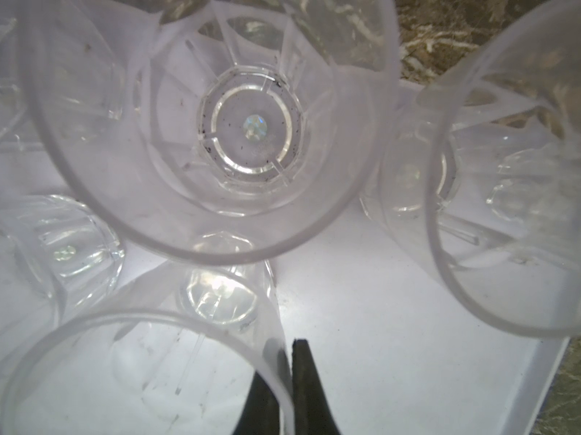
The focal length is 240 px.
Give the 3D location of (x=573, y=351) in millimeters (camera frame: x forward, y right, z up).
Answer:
(186, 212, -94)

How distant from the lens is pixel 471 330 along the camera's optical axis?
6.81 inches

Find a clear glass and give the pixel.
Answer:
(109,377)

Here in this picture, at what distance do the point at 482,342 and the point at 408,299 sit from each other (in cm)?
6.5

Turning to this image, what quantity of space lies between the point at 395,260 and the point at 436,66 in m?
0.112

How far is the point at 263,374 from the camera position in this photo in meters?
0.074

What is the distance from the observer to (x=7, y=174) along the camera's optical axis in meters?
0.136

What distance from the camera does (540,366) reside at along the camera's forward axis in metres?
0.175

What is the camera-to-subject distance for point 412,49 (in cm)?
14.2

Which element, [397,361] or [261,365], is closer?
[261,365]

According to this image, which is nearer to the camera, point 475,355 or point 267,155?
point 267,155

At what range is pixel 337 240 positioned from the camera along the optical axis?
0.511ft

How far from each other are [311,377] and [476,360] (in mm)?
172

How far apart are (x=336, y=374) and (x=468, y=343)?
9.5 cm

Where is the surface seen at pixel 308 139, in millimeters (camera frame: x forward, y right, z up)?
(143, 10, 43)

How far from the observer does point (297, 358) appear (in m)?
0.082

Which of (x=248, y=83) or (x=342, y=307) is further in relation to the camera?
(x=342, y=307)

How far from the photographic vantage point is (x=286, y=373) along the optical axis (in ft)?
0.262
